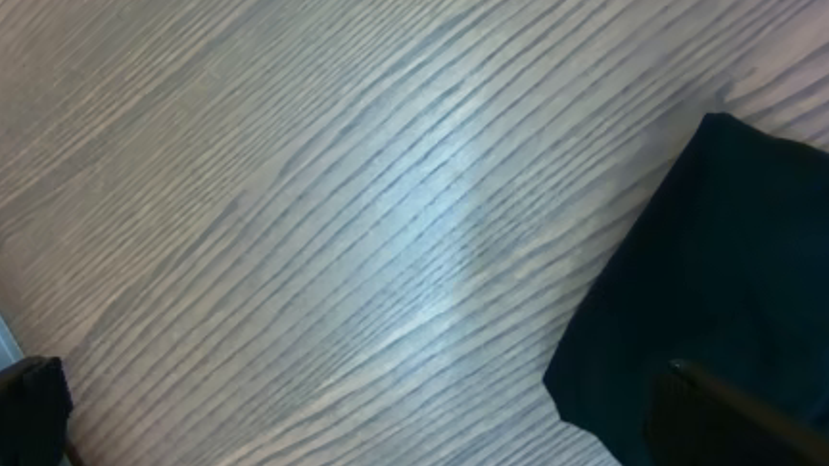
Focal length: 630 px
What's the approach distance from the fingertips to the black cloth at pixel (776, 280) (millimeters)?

Something like 161 mm.

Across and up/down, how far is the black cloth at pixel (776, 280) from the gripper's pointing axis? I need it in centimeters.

Move 18.9 cm to the right and 9.3 cm down.

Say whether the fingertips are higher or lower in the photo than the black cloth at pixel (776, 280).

In the photo, the fingertips appear lower than the black cloth at pixel (776, 280).

